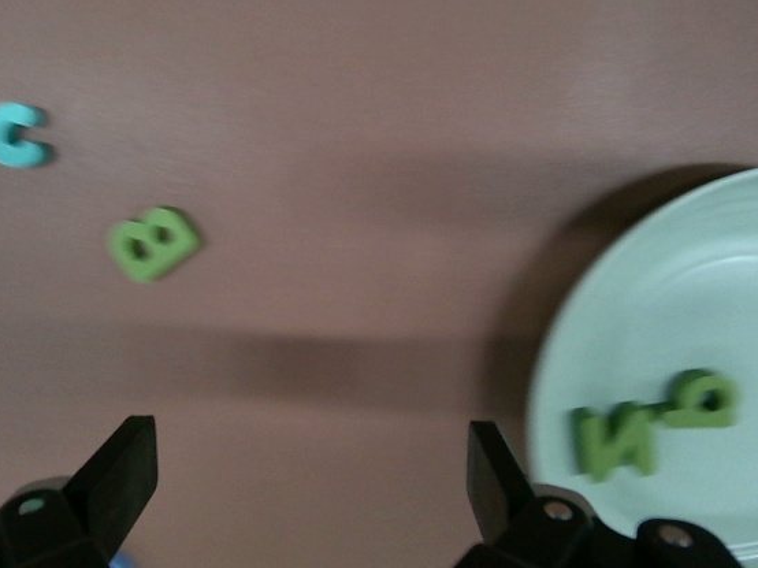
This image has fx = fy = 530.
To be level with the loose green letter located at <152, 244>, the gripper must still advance 2.2 inches.
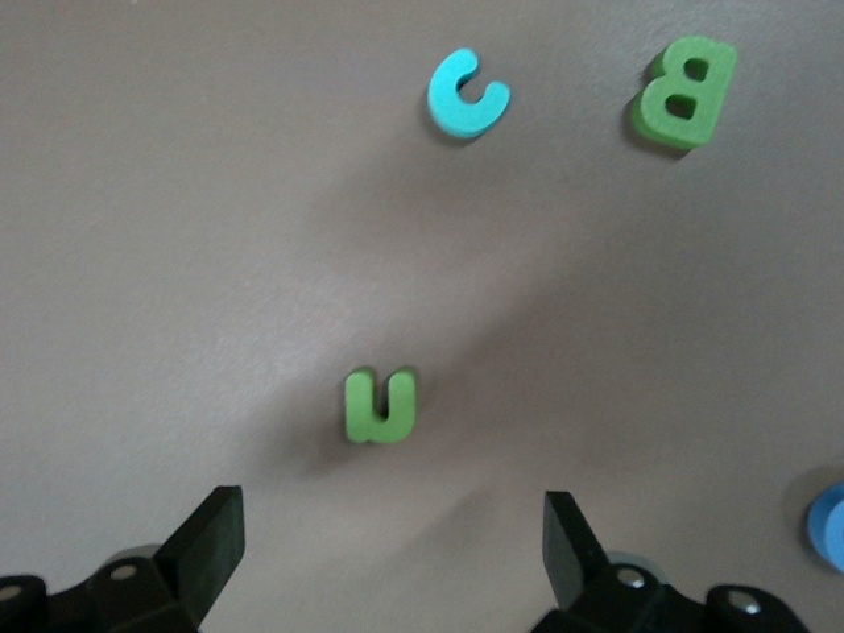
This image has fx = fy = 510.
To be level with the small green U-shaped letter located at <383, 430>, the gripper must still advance 0.5 inches.
